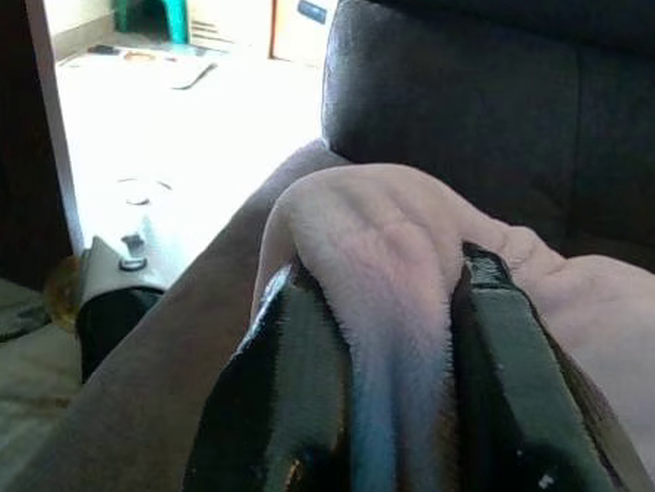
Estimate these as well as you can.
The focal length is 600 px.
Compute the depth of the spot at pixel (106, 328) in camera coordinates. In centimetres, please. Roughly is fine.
about 92 centimetres
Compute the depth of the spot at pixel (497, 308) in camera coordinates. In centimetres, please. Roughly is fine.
about 7 centimetres
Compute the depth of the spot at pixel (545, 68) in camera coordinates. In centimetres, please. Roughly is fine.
about 59 centimetres
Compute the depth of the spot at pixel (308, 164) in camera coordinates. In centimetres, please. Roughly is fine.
about 66 centimetres
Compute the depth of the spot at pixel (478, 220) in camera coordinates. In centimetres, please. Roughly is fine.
about 10 centimetres
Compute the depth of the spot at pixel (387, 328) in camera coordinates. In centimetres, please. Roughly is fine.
about 7 centimetres
